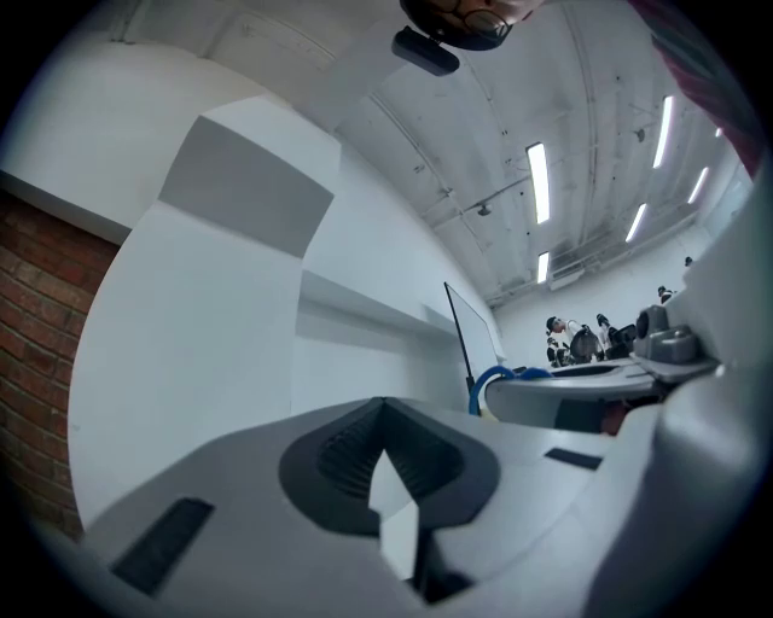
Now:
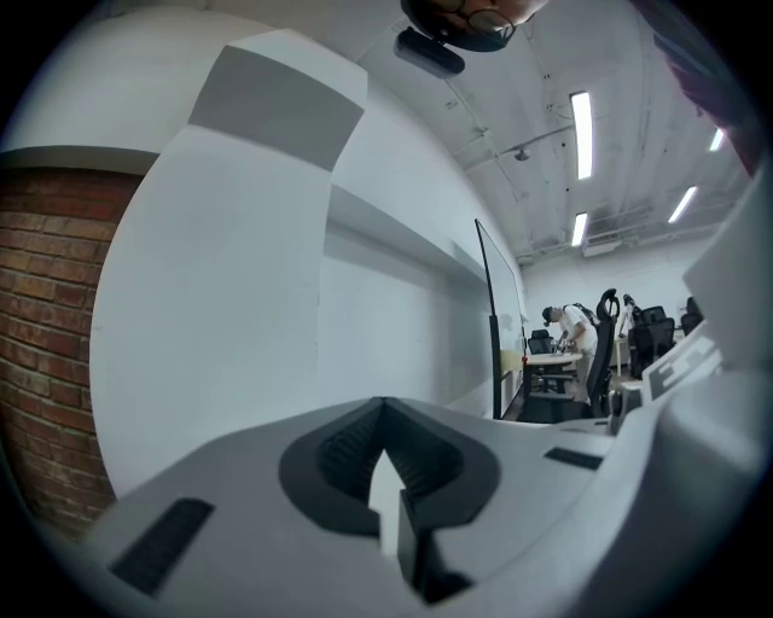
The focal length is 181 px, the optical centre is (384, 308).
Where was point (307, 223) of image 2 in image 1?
[276, 320]
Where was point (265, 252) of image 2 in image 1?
[234, 357]
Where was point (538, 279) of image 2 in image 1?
[509, 318]
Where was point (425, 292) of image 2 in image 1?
[400, 358]
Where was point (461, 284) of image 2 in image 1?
[434, 341]
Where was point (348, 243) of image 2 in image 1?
[320, 319]
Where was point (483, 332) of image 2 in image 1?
[460, 382]
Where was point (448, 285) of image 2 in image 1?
[422, 345]
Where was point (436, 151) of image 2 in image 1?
[406, 214]
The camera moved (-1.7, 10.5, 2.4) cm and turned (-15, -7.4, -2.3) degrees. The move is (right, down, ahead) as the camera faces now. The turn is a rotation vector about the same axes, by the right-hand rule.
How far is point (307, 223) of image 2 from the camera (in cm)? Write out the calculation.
Match in image 1: (276, 320)
Lens distortion: too large to triangulate
Estimated depth ~ 36.0 cm
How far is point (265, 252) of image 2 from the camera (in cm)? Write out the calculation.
Match in image 1: (234, 357)
Lens distortion: too large to triangulate
Estimated depth ~ 29.3 cm
